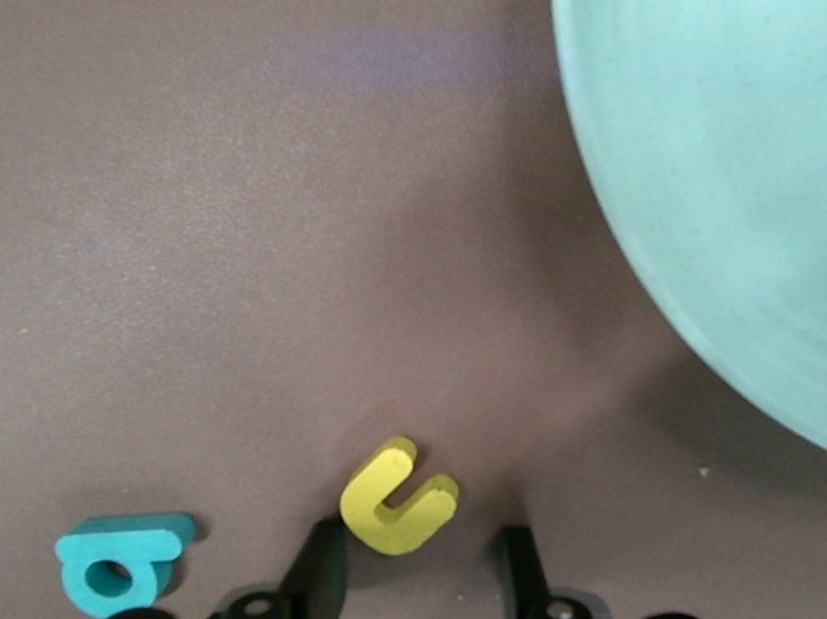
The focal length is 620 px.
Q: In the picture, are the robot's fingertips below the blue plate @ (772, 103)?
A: Yes.
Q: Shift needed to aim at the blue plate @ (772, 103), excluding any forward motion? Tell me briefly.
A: Needs 74mm right and 111mm up to point at the blue plate @ (772, 103).
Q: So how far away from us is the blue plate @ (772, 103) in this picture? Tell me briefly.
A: Somewhere near 126mm.
